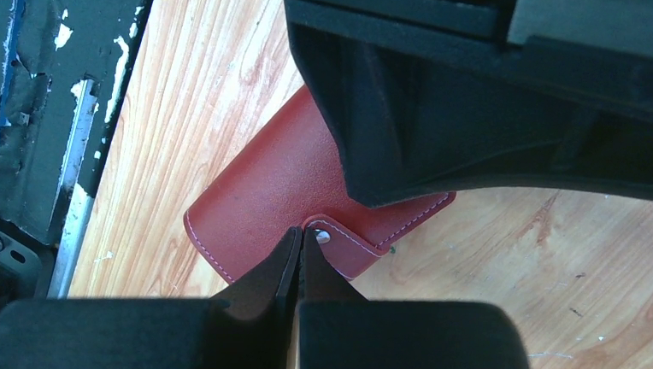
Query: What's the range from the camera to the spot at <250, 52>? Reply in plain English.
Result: Around 166 mm.
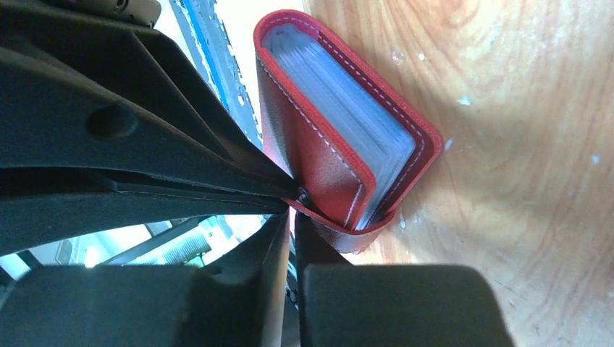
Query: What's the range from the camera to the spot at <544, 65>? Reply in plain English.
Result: Around 58 mm.
